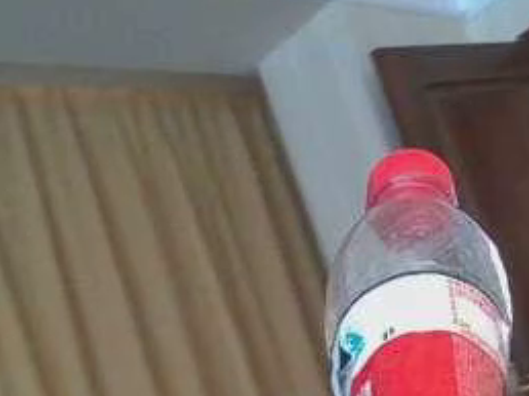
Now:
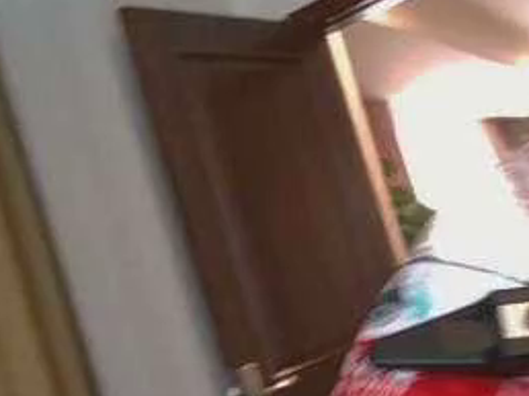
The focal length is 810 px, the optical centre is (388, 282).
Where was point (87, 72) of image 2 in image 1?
[347, 110]
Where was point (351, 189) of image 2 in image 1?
out of view
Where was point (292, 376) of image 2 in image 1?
out of view
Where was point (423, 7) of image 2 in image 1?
out of view
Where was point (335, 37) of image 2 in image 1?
out of view
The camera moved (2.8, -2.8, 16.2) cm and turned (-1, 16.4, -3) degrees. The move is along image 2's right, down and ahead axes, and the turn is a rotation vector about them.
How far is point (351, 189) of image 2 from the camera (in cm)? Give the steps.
In image 1: out of view, so can't triangulate
Depth: about 268.1 cm
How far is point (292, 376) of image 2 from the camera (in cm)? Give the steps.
In image 1: out of view, so can't triangulate
Depth: about 227.4 cm
